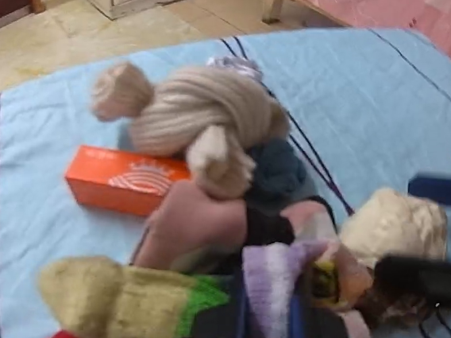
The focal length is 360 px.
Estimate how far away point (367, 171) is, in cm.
21.9
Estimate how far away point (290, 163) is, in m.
0.18
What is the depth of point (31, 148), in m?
0.19
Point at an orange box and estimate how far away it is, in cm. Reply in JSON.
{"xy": [110, 179], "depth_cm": 16.1}
